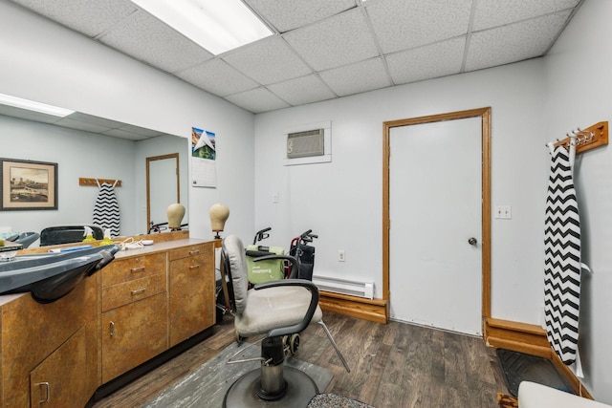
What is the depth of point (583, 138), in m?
1.456
